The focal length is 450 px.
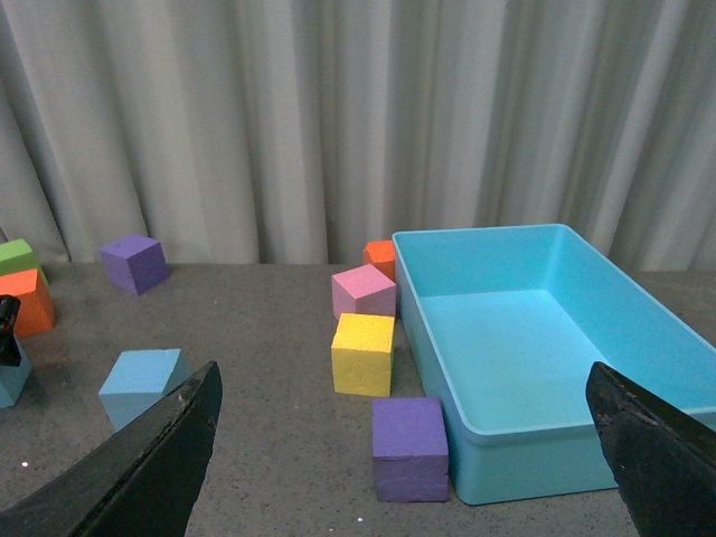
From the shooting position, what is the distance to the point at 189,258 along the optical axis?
2.374 ft

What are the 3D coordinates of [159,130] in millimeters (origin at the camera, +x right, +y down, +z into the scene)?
(-278, -201, 618)

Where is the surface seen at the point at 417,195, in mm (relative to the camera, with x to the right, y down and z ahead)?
(96, -127, 722)

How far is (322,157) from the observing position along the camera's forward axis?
2.161 ft

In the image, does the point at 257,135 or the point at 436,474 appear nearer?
the point at 436,474

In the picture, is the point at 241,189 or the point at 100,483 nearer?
the point at 100,483

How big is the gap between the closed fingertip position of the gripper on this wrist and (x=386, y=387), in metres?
0.370

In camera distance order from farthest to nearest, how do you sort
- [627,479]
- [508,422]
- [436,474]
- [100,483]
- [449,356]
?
[449,356]
[508,422]
[436,474]
[627,479]
[100,483]

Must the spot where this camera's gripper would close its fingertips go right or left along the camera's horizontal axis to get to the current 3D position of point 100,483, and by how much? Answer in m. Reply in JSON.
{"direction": "left", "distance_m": 0.045}

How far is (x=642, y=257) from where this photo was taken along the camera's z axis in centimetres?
71.4

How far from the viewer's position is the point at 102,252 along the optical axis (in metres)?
0.624

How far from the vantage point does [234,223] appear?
0.677m

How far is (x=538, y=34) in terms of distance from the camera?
0.588 meters

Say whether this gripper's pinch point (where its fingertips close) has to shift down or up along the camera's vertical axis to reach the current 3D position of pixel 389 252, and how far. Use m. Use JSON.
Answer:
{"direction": "up", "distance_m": 0.052}

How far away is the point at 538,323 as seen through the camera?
56.9 cm

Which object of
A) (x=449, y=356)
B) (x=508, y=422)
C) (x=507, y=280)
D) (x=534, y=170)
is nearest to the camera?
(x=508, y=422)

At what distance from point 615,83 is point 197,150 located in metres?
0.585

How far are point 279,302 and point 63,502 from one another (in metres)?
0.560

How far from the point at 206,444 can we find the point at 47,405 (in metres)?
0.479

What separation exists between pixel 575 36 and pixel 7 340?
0.730m

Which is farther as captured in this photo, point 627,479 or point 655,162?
point 655,162

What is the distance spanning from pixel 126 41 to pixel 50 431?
47.4cm

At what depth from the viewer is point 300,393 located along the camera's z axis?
1.541ft

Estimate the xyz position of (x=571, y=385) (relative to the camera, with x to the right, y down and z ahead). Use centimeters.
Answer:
(22.8, 12.0, 47.5)

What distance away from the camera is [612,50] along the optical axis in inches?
23.18

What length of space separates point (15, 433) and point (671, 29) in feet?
2.807

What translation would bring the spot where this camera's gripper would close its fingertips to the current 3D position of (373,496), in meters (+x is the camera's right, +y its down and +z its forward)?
(0.004, 0.163, 0.269)
